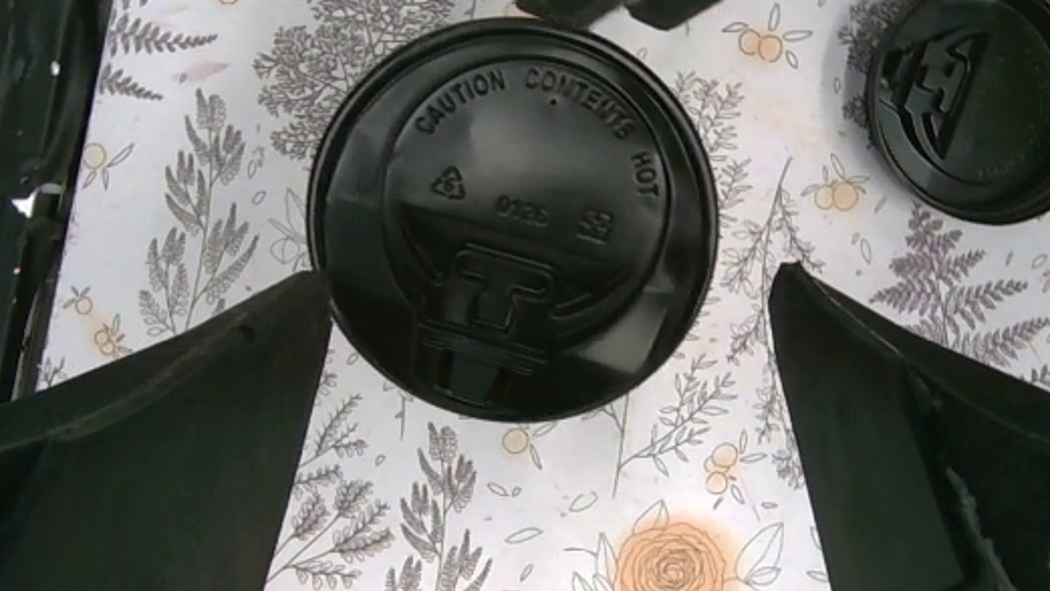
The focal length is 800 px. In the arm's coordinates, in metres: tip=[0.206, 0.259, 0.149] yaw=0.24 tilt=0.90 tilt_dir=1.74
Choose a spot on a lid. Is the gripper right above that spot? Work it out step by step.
Lid: at (512, 216)
Spot straight below the gripper: (544, 282)
Gap right in the image: about -0.007 m
Gap up in the image: about 0.014 m
Image right, in the arm's axes = (cos(yaw), sin(yaw)) = (cos(0.24), sin(0.24)) = (0.971, 0.238)
Image up, in the arm's axes = (-sin(yaw), cos(yaw)) = (-0.238, 0.971)
Move = gap right * image right + gap up * image up = -0.007 * (0.971, 0.238) + 0.014 * (-0.238, 0.971) = (-0.010, 0.012) m
Goal = tip + move = (0.206, 0.259) + (-0.010, 0.012) = (0.196, 0.271) m
Distance to move = sqrt((-0.010)^2 + 0.012^2) = 0.016 m
Lined up (within 0.02 m)? 0.016 < 0.02, so yes
